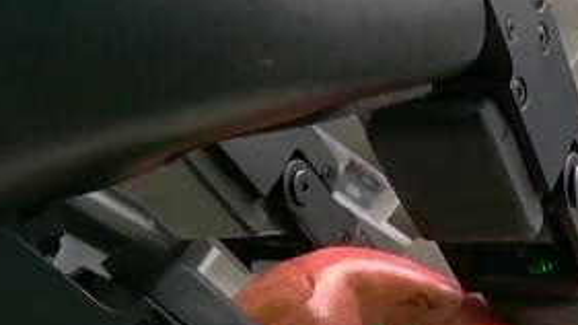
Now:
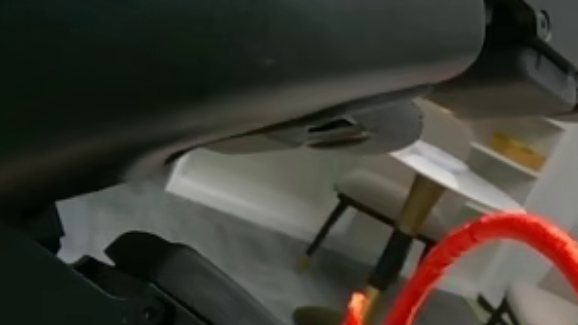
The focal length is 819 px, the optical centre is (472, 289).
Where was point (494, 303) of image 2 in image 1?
out of view
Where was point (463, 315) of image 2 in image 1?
out of view
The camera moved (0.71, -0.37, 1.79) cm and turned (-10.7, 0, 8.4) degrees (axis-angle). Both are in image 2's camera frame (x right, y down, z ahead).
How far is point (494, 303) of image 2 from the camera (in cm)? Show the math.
Match in image 1: out of view, so can't triangulate
Depth ~ 427.9 cm
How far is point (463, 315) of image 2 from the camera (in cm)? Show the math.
Match in image 1: out of view, so can't triangulate
Depth ~ 403.5 cm
